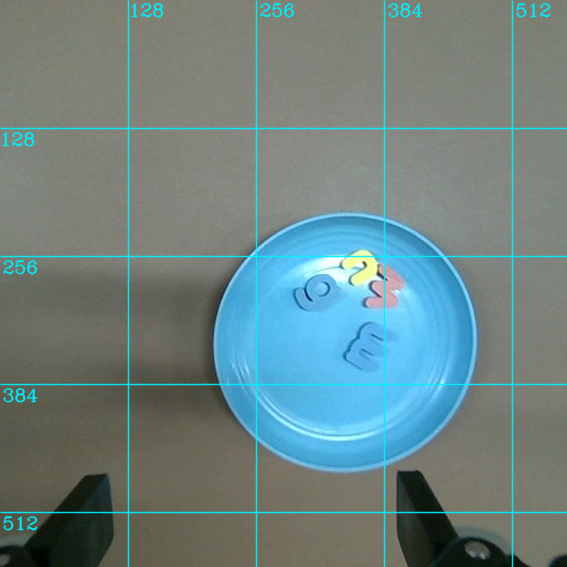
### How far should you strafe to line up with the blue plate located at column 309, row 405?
The lateral shift required before the jaws line up with the blue plate located at column 309, row 405 is 3.1 cm right.

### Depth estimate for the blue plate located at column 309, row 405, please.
The depth of the blue plate located at column 309, row 405 is 38.4 cm.

